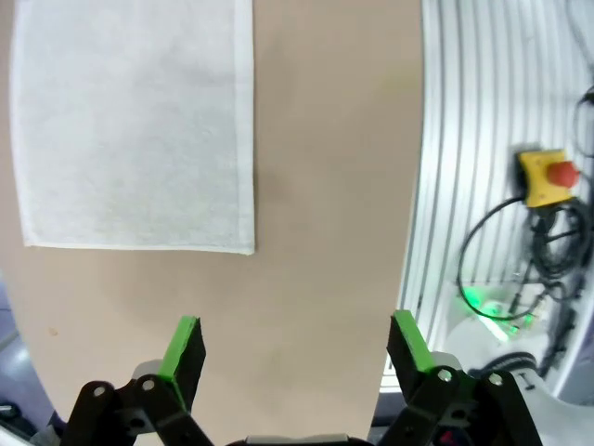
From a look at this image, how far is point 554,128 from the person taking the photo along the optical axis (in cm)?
41.9

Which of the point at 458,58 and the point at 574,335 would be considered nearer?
the point at 458,58

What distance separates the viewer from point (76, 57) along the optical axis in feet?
0.967

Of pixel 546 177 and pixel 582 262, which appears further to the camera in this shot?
pixel 582 262

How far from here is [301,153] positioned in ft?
1.052

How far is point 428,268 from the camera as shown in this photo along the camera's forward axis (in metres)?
0.500

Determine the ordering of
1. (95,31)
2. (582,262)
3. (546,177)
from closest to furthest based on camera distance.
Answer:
(95,31) → (546,177) → (582,262)

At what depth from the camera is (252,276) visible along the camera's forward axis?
1.189 feet

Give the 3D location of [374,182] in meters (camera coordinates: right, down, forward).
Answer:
(0.078, -0.046, 0.325)

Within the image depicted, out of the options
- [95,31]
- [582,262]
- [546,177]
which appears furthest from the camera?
[582,262]

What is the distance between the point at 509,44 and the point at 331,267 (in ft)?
1.420

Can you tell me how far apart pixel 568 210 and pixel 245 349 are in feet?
1.837

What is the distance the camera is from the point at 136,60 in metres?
0.297

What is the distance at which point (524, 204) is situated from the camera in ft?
1.508

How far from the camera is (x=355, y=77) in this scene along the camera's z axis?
29.6 cm

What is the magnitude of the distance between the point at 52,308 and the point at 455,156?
638mm

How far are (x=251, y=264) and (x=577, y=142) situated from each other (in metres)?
0.570

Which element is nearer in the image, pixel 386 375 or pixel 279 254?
pixel 279 254

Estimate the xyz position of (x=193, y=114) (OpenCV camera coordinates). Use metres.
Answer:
(-0.102, -0.114, 0.314)

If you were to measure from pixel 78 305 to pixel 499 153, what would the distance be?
2.145ft

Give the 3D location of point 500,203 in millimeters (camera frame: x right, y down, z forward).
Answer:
(323, -41, 463)

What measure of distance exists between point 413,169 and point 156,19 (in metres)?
0.309

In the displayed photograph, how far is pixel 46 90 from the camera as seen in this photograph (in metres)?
0.307
